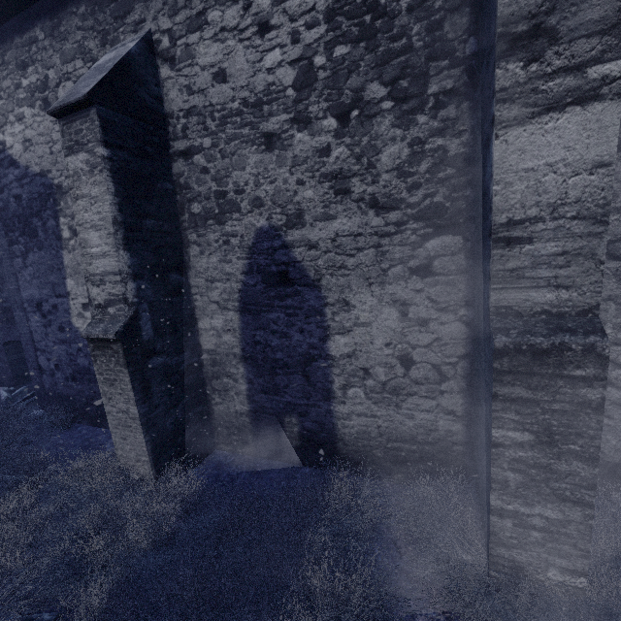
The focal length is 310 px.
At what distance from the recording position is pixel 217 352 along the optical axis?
15.1ft

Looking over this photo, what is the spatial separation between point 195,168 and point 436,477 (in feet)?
16.2

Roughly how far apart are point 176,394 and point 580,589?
4405mm

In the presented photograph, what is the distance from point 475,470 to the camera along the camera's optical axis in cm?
326

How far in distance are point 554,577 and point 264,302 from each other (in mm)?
3673

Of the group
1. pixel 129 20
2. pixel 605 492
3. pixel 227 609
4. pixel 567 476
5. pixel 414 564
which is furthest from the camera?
pixel 129 20

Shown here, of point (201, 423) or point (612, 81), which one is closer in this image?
point (612, 81)

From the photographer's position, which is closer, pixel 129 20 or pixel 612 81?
pixel 612 81

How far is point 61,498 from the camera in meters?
3.82

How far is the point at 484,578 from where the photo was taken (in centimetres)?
250

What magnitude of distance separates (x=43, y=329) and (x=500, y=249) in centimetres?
771

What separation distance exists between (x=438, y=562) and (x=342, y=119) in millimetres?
4282

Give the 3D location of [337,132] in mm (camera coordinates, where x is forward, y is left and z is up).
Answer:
(3352, -288, 1922)

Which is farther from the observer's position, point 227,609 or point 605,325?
point 605,325

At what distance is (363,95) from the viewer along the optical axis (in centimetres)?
319

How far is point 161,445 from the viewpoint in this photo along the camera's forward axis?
13.3ft

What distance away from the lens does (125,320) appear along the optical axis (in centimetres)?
362

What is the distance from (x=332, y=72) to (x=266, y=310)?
277 cm

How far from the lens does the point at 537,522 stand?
2246mm

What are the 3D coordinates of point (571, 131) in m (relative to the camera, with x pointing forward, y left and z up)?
(1.84, -1.55, 1.06)

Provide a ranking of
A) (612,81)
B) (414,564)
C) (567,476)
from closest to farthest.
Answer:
1. (612,81)
2. (567,476)
3. (414,564)

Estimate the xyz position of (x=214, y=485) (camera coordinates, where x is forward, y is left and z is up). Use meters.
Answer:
(3.81, 1.17, -2.15)

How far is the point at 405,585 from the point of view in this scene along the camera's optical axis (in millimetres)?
2631
